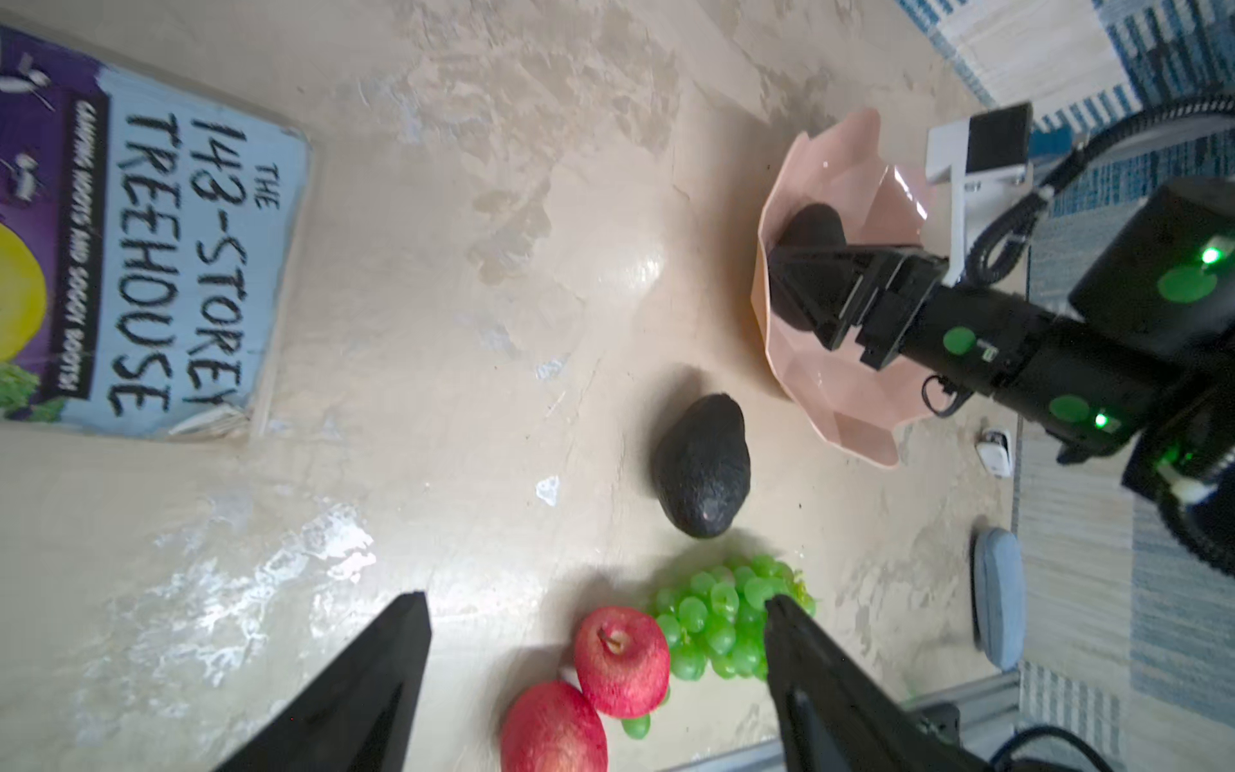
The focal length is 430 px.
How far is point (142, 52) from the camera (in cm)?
18.1
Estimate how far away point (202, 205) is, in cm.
17.1
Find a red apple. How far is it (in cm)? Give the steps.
Pixel: (619, 641)
Endpoints: (574, 662), (669, 662)
Apparent span = 669 - 574 = 95 px
True span ≈ 5.4 cm
Distance = focal length · true span / apparent span = 430 · 5.4 / 95 = 24.4 cm
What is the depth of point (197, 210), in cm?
17.1
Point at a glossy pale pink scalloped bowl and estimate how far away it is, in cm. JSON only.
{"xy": [855, 403], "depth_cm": 37.1}
